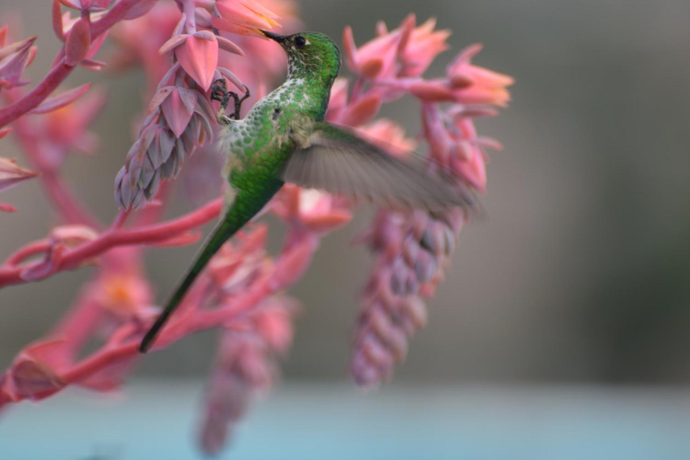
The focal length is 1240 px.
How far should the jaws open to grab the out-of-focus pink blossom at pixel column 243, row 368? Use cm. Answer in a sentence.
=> The real-world width of the out-of-focus pink blossom at pixel column 243, row 368 is close to 3.0 centimeters.
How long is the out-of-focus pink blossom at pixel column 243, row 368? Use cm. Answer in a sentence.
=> Based on the photo, the length of the out-of-focus pink blossom at pixel column 243, row 368 is estimated at 8.3 centimeters.
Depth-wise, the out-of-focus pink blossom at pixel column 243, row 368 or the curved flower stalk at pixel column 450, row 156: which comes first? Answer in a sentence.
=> In the depth comparison of the out-of-focus pink blossom at pixel column 243, row 368 and the curved flower stalk at pixel column 450, row 156, the closer one is the curved flower stalk.
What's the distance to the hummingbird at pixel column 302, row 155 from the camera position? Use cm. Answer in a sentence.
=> The distance between the lens and the hummingbird at pixel column 302, row 155 is 45.5 centimeters.
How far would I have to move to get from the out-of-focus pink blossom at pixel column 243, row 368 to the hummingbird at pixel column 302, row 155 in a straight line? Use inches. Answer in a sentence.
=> The segment joining the out-of-focus pink blossom at pixel column 243, row 368 and the hummingbird at pixel column 302, row 155 has a length of 6.8 inches.
